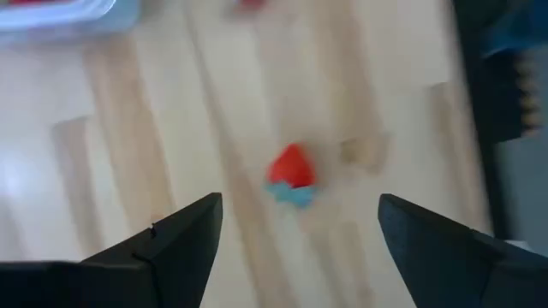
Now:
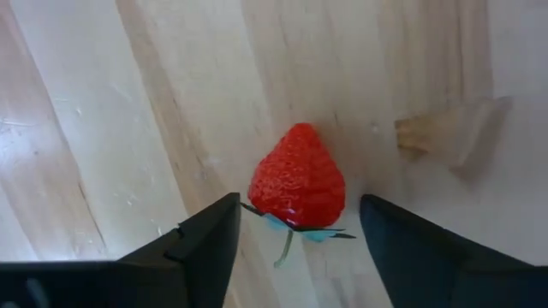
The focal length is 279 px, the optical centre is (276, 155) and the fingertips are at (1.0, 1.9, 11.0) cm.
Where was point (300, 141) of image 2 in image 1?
[290, 151]
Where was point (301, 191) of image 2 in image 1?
[291, 172]
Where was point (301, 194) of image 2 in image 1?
[291, 174]
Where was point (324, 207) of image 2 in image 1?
[304, 179]
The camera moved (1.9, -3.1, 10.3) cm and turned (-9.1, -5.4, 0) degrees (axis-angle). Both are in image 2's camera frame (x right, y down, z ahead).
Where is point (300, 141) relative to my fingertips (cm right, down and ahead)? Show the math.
Match in image 1: (290, 151)
Lens distortion: small
With the camera's turn undone = (290, 151) rotated by (9.1, 5.4, 0) degrees = (317, 106)
Shift in y = 106 - 141 = -35 px
Pixels from centre = 106 - 155 = -49 px
Depth = (focal length * move down - pixels from centre * move ahead) / shift = (279 * (-3.1) - (-49) * 10.3) / (-35) = (-864.9 - (-504.7)) / (-35) = -360.2 / (-35) = 10.3 cm
Right of the camera = (x - centre x) * depth / focal length = (300 - 276) * 10.3 / 279 = 0.9 cm
Down from the camera = (y - centre y) * depth / focal length = (141 - 155) * 10.3 / 279 = -0.5 cm
Offset = (right, down, depth) - fingertips = (0.9, -0.5, 10.3) - (1.0, 1.9, 11.0) = (-0.1, -2.4, -0.7) cm
Would closing now pinch that exact spot? no
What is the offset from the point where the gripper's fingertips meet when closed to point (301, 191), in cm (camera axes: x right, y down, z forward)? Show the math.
Match in image 1: (291, 172)
Lens distortion: small
With the camera's turn undone = (291, 172) rotated by (9.1, 5.4, 0) degrees = (318, 127)
Shift in y = 127 - 191 = -64 px
Pixels from centre = 127 - 155 = -28 px
Depth = (focal length * move down - pixels from centre * move ahead) / shift = (279 * (-3.1) - (-28) * 10.3) / (-64) = (-864.9 - (-288.4)) / (-64) = -576.5 / (-64) = 9.0 cm
Right of the camera = (x - centre x) * depth / focal length = (301 - 276) * 9.0 / 279 = 0.8 cm
Down from the camera = (y - centre y) * depth / focal length = (191 - 155) * 9.0 / 279 = 1.2 cm
Offset = (right, down, depth) - fingertips = (0.8, 1.2, 9.0) - (1.0, 1.9, 11.0) = (-0.2, -0.7, -2.0) cm
Would closing now pinch that exact spot? maybe
